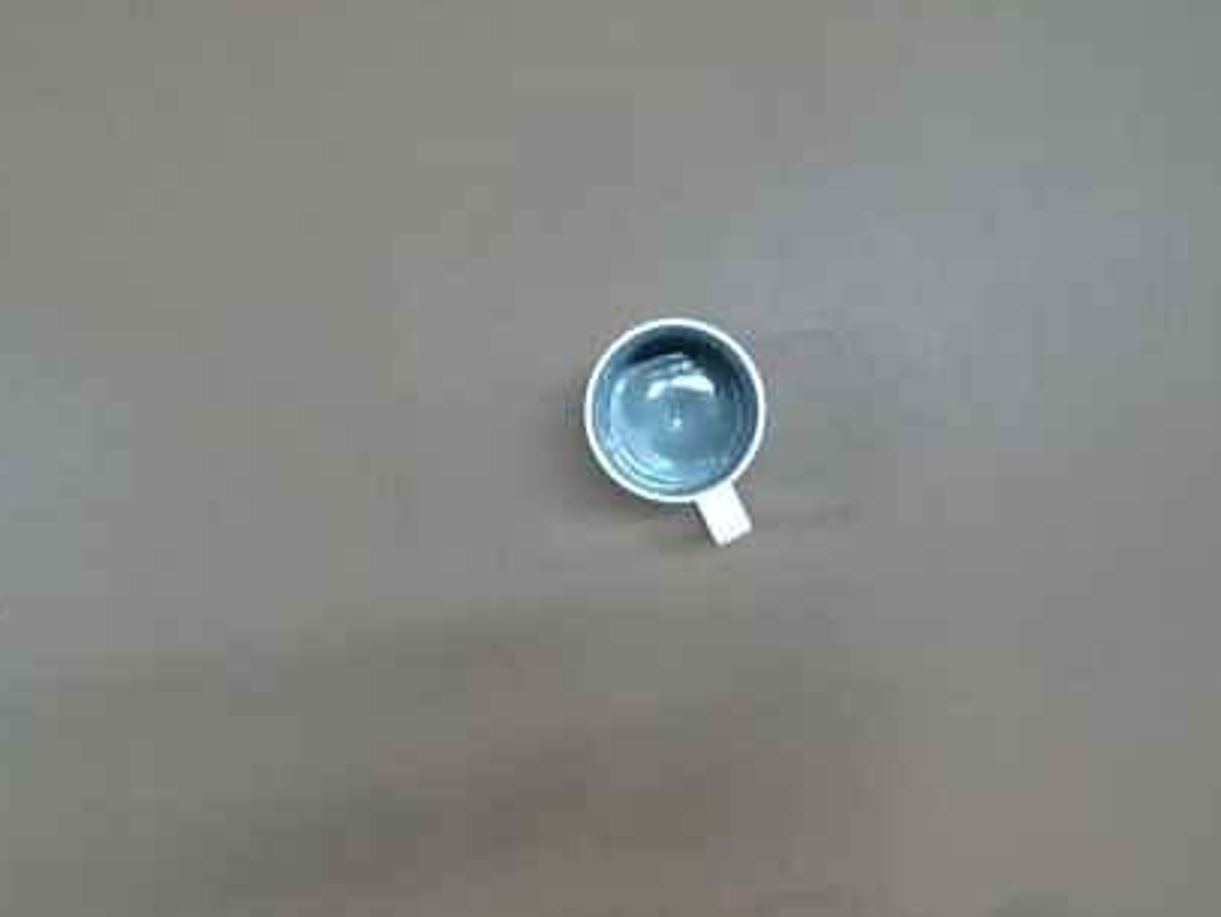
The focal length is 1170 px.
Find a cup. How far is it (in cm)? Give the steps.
Pixel: (675, 398)
Endpoints: (662, 501), (687, 320)
Span in the image = sqrt((687 - 662)^2 + (501 - 320)^2) = 183 px
True span: about 8.7 cm
Depth = focal length * true span / span in the image = 1170 * 8.7 / 183 = 55.6 cm
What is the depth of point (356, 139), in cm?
60.1
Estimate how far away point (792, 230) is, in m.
0.601
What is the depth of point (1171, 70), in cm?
58.3
